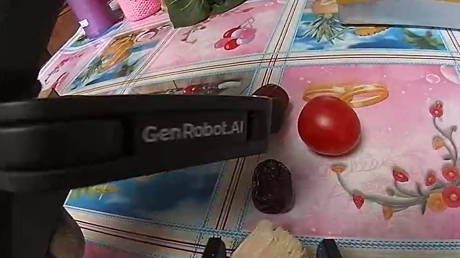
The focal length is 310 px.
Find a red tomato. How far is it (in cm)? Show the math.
Position in the image: (327, 120)
Endpoints: (297, 125), (359, 125)
Apparent size = 359 - 297 = 62 px
Physical size ≈ 3.1 cm
Distance from the camera = focal length · physical size / apparent size = 310 · 3.1 / 62 = 15.5 cm
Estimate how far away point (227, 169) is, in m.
0.172
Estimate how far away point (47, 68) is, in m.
0.419
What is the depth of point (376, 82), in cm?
18.5
